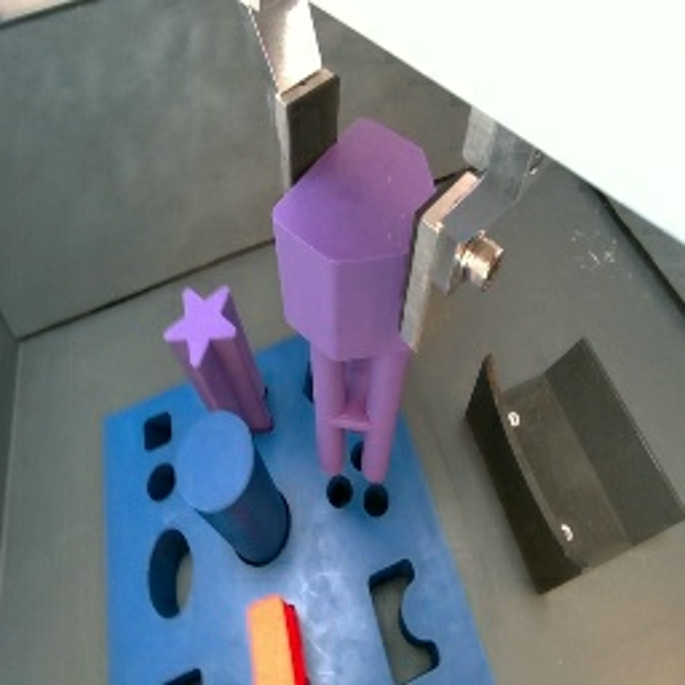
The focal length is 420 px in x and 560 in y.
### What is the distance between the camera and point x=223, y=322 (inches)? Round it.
10 in

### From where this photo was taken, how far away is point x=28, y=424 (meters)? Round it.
0.40 m

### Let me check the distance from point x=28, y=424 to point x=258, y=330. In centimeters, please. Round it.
23 cm

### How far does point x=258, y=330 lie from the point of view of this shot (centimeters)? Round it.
42 cm

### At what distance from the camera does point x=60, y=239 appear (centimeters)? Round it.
43 cm

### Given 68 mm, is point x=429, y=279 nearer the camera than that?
no

